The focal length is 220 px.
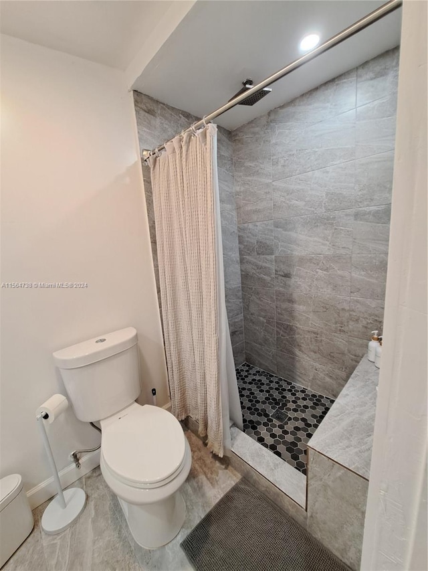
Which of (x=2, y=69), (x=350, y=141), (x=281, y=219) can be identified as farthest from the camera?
(x=281, y=219)

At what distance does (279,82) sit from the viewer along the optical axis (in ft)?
4.55

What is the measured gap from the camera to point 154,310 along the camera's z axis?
62.3 inches

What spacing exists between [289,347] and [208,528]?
1278mm

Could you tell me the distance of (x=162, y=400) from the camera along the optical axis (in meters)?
1.69

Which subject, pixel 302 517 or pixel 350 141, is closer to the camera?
pixel 302 517

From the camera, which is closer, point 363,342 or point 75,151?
point 75,151

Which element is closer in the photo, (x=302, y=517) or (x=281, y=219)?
(x=302, y=517)

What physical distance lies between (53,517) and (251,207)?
93.2 inches

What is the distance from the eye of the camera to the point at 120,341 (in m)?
1.25

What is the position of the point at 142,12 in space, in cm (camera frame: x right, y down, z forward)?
(-32, -123, 99)

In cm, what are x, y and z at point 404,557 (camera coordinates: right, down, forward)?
(40, 57, 46)

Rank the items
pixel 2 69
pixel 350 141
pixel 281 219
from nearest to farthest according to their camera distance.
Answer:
pixel 2 69, pixel 350 141, pixel 281 219

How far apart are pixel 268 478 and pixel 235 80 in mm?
2270

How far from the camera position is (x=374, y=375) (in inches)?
51.1

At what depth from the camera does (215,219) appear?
108 centimetres

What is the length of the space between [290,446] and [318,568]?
0.52m

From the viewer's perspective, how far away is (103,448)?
40.9 inches

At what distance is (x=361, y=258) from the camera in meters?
1.44

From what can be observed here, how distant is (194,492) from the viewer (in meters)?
1.22

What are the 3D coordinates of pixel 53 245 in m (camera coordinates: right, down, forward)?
(-0.86, -0.21, 1.17)

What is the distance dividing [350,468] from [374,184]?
1.47 metres

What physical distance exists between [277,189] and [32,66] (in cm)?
157
